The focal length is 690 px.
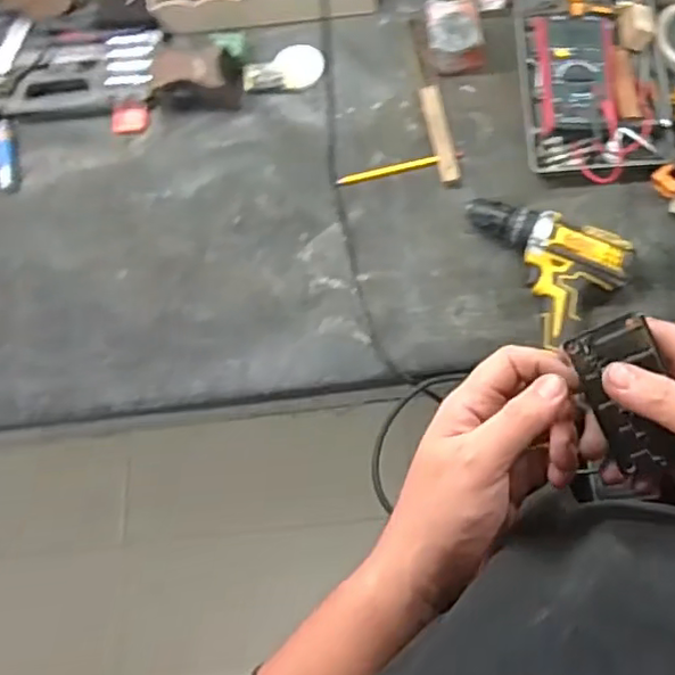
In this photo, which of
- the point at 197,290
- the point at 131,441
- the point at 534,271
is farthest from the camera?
the point at 131,441

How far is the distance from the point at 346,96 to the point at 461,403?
0.58 metres

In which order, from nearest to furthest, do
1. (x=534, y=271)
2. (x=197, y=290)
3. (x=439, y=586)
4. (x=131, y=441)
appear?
1. (x=439, y=586)
2. (x=534, y=271)
3. (x=197, y=290)
4. (x=131, y=441)

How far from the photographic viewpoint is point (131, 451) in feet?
5.80

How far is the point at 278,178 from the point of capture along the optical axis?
0.86 m

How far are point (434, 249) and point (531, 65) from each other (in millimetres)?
266

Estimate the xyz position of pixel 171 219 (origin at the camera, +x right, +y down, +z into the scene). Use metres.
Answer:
(-0.191, -0.153, 0.886)

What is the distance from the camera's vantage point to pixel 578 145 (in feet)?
2.49

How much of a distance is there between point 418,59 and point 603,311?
401mm

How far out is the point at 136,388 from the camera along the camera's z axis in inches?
33.79

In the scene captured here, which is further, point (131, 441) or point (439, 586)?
point (131, 441)

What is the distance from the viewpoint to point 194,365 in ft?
2.81

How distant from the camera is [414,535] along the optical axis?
381 millimetres

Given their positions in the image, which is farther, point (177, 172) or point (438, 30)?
point (177, 172)

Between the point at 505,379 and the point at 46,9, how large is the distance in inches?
33.22

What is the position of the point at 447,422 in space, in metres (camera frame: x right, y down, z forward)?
(0.067, 0.046, 0.403)

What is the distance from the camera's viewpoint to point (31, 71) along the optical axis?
937 millimetres

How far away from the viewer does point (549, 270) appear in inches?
28.83

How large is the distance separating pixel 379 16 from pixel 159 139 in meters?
0.32

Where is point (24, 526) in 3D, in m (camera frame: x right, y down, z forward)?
(-0.675, 0.403, 1.828)

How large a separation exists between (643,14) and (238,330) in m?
0.62

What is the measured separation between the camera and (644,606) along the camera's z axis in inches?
10.64

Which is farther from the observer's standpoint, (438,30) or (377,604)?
(438,30)
